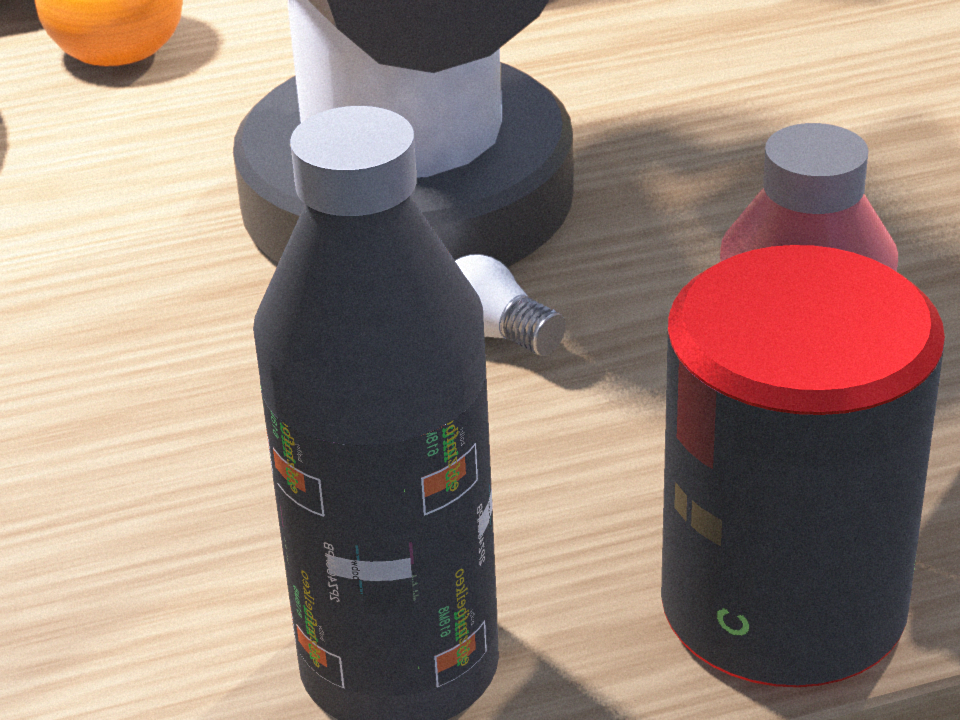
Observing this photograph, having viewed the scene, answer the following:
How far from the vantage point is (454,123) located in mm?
724

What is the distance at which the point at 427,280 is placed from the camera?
487 millimetres

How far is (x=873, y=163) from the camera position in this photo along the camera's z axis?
79.2 centimetres

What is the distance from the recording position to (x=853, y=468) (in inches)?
20.25

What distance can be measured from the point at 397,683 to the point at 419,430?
0.295 feet

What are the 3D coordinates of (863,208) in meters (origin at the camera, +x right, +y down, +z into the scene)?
(0.114, -0.045, 0.582)

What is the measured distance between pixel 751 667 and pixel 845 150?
0.503ft

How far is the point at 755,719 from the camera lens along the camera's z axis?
55.9 centimetres

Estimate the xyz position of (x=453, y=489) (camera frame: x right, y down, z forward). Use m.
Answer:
(-0.007, 0.034, 0.515)

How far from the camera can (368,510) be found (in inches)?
20.05

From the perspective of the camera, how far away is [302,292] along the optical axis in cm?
48.5

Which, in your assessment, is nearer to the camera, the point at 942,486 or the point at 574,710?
the point at 574,710

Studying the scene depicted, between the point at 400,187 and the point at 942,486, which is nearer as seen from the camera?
the point at 400,187

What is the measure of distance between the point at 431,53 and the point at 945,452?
0.22 m

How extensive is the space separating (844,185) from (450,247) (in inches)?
7.50

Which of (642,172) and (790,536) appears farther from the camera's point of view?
(642,172)

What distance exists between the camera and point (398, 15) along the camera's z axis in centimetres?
66.6
